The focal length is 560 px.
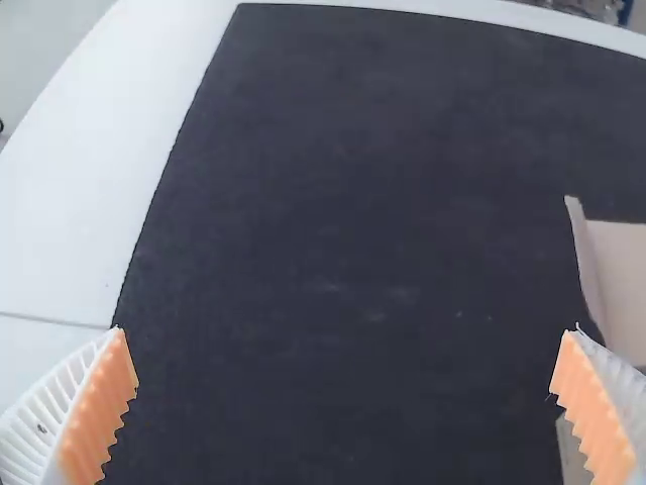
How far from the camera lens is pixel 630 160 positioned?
2.071 feet

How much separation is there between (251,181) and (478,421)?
1.036ft

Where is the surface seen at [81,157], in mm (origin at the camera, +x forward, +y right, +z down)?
(566, -307, -110)

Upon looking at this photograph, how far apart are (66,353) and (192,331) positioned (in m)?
0.12

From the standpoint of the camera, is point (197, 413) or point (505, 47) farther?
point (505, 47)

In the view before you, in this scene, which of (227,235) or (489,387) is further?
(227,235)

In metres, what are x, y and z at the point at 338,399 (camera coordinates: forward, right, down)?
(0.398, -0.007, 0.108)

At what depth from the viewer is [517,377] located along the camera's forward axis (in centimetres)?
41.9

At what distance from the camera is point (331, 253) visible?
0.49 m

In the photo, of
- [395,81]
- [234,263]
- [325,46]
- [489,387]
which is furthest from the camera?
[325,46]

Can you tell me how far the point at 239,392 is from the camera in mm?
395

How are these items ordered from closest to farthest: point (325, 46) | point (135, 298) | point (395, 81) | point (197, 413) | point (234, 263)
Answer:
point (197, 413) < point (135, 298) < point (234, 263) < point (395, 81) < point (325, 46)

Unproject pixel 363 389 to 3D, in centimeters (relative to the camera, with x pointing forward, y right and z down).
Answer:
(40.5, 1.2, 10.2)

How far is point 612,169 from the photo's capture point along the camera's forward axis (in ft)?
2.01

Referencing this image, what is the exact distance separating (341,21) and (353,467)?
26.48 inches

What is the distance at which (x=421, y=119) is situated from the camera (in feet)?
2.08

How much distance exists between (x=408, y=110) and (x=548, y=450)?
0.43 meters

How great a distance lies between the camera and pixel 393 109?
25.41 inches

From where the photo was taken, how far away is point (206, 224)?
1.645 ft

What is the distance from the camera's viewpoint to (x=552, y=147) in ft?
2.06

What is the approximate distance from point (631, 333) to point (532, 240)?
19.5cm

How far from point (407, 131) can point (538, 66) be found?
309 mm

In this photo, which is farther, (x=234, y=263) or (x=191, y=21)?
(x=191, y=21)
